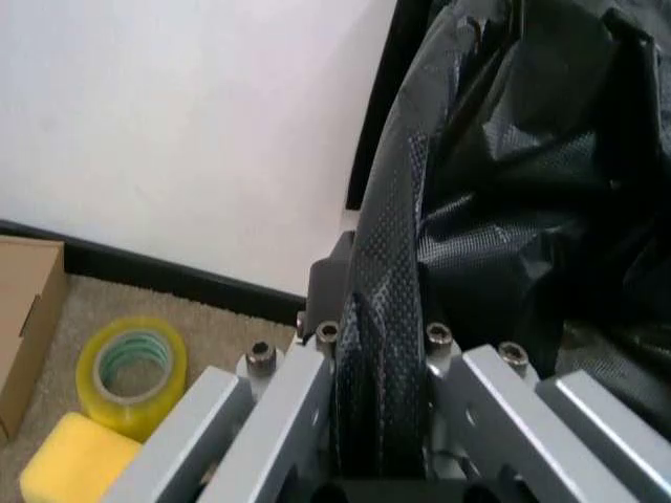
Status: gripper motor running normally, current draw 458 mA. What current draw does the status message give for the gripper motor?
The gripper motor's current draw is 458 mA.

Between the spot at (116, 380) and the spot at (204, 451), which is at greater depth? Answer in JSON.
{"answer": "spot at (116, 380)"}

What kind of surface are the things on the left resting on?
A greyish-brown carpet.

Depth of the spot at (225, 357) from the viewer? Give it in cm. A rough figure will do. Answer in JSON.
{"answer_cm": 52}

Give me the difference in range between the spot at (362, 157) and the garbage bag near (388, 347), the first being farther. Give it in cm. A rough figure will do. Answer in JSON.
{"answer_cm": 35}

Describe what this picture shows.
A metal gripper is holding part of a shiny black plastic bag, with a roll of yellow tape, a yellow block and a cardboard box to the left.

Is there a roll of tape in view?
Yes, there is.

